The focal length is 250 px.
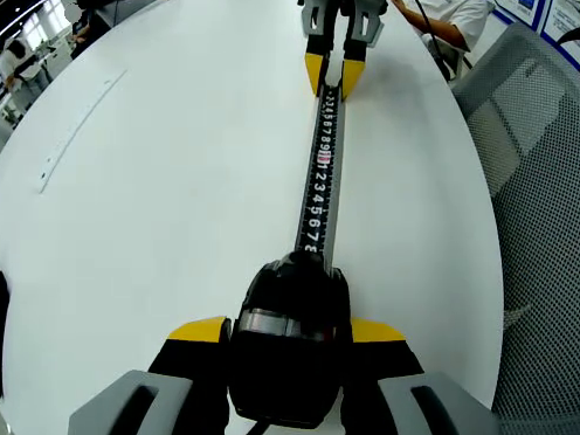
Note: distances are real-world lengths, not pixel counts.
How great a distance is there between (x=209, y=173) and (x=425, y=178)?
201 mm

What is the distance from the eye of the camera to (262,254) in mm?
184

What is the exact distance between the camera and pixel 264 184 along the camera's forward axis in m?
0.210

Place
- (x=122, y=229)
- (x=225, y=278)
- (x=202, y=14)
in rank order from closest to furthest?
(x=225, y=278) < (x=122, y=229) < (x=202, y=14)

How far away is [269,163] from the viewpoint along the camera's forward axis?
0.720ft

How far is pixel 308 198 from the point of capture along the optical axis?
197 mm

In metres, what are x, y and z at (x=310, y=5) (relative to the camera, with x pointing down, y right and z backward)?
(-0.226, 0.021, -0.192)

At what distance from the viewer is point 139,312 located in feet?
0.542

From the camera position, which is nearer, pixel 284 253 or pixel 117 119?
pixel 284 253

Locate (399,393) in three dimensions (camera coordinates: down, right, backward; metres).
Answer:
(0.051, 0.031, -0.052)

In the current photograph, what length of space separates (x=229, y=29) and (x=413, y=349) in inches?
22.62

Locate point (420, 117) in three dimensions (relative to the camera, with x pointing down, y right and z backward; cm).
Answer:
(-11.3, 14.8, -23.7)

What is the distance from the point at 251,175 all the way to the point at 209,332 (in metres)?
0.150

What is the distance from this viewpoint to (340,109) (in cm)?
24.0

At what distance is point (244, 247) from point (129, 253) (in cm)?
11.2

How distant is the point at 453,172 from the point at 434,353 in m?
0.169

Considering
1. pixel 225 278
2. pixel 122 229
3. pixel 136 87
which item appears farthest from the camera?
pixel 136 87

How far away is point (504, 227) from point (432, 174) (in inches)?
4.10

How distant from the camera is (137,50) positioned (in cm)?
41.2

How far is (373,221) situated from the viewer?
0.191 metres

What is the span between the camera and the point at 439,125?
23.1 cm

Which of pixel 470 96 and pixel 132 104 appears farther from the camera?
pixel 132 104

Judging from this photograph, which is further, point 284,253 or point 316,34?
point 316,34
